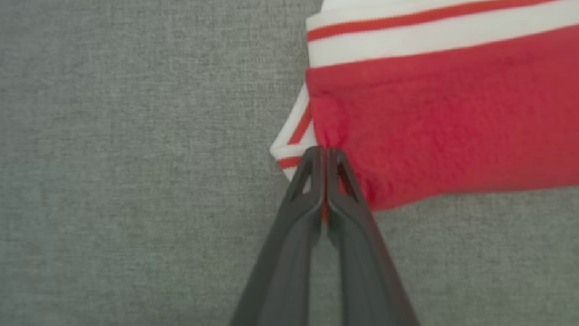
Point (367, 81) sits 9.9 centimetres from the camera.
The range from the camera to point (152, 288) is 11.1 centimetres.
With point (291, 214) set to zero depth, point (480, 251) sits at 2.2 centimetres.
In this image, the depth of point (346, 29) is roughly 10.1 centimetres.
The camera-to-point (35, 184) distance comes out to 11.5 centimetres.
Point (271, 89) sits 10.7 centimetres from the camera.
